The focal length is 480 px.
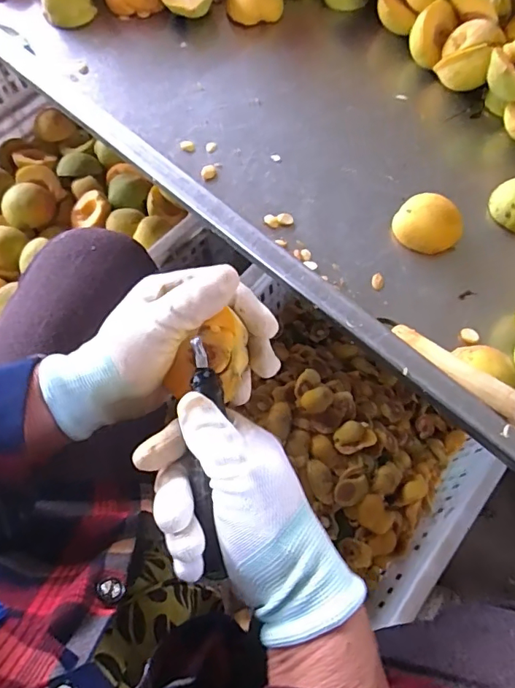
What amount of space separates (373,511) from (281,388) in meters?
0.173

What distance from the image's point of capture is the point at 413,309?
0.428 meters

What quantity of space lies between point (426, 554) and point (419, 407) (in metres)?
0.242

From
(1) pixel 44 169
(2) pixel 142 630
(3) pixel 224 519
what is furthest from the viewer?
(1) pixel 44 169

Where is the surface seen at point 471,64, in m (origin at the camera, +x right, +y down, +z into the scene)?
(0.221, -0.287, 0.491)

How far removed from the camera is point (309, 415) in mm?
569

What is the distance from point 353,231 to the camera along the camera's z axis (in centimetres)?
46.1

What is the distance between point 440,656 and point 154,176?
16.66 inches

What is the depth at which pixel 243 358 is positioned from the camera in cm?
29.9

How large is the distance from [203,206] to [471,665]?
38.1cm

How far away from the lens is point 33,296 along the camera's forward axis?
0.418m

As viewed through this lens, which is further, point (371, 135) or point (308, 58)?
point (308, 58)

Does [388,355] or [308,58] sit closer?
[388,355]

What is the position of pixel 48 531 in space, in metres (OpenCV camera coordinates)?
(-0.140, 0.125, 0.321)

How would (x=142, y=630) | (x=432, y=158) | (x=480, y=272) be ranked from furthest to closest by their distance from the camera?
(x=432, y=158) > (x=480, y=272) > (x=142, y=630)

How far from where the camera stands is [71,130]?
718 millimetres

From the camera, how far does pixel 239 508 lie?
24.1 cm

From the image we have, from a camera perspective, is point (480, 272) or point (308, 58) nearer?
point (480, 272)

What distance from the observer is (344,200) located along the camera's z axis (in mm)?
474

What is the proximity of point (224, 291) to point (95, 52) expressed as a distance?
454 mm

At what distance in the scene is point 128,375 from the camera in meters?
0.285

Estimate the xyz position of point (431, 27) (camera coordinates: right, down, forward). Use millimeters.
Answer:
(184, -334, 504)

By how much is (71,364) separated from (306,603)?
7.52 inches
